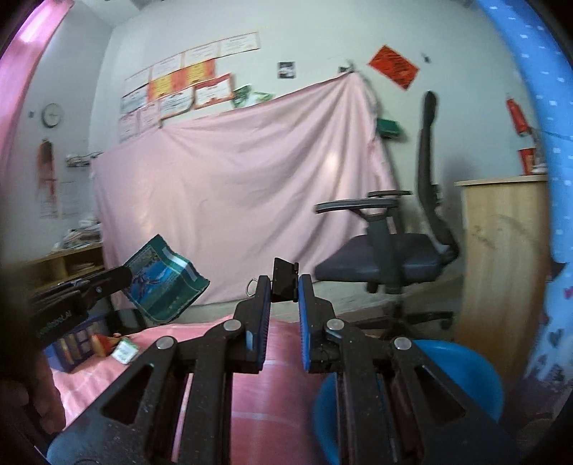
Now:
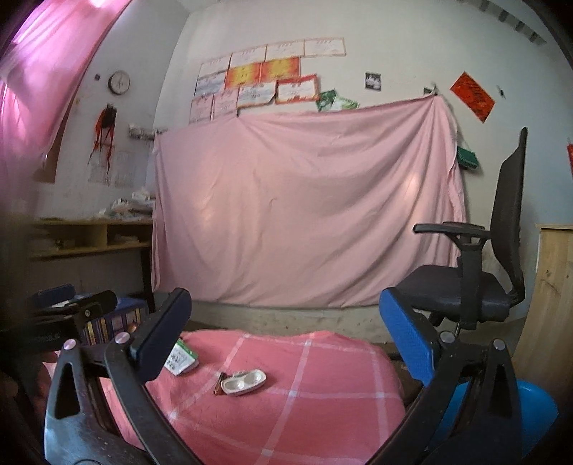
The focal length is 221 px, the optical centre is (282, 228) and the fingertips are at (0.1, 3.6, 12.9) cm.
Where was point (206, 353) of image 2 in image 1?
[146, 345]
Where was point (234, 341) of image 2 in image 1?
[165, 332]
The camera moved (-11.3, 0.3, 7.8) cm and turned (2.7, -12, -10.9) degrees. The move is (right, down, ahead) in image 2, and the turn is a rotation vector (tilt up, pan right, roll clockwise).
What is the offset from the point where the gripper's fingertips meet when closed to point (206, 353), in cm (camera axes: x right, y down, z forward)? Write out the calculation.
In image 1: (146, 345)
Lens distortion: too large to triangulate
Depth by eye ~ 28.8 cm
Right of the camera ~ -11.9 cm
Down from the camera ~ 19.6 cm
From the fingertips = (right, down, depth) - fingertips = (-11.9, 19.6, 28.8) - (0.1, 3.6, 12.9) = (-12.0, 16.0, 15.9) cm
Would closing now pinch that exact spot? no
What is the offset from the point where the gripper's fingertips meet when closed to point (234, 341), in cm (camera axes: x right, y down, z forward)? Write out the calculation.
In image 1: (165, 332)
Lens distortion: too large to triangulate
Depth by eye ~ 32.3 cm
Right of the camera ~ -7.9 cm
Down from the camera ~ 18.6 cm
From the fingertips = (right, down, depth) - fingertips = (-7.9, 18.6, 32.3) - (0.1, 3.6, 12.9) = (-8.0, 15.0, 19.4) cm
Would closing now pinch that exact spot? no
